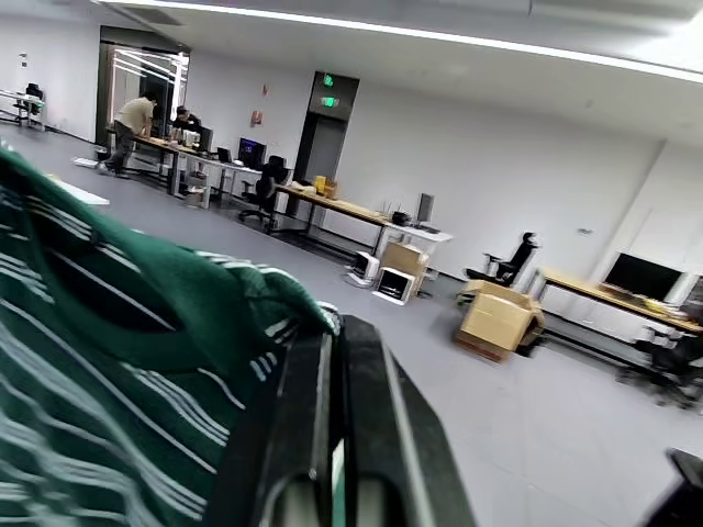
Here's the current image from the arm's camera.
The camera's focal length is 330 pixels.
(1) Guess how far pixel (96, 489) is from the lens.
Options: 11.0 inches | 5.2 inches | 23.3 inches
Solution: 5.2 inches
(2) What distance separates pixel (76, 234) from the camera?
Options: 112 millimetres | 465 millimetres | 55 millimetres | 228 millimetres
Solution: 112 millimetres
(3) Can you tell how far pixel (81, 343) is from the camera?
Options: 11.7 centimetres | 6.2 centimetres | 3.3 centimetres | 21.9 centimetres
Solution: 11.7 centimetres
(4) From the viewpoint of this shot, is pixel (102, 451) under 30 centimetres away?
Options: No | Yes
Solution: Yes
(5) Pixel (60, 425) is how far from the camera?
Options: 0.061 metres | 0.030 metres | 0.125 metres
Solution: 0.125 metres
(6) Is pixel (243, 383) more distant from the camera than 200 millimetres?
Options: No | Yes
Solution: No
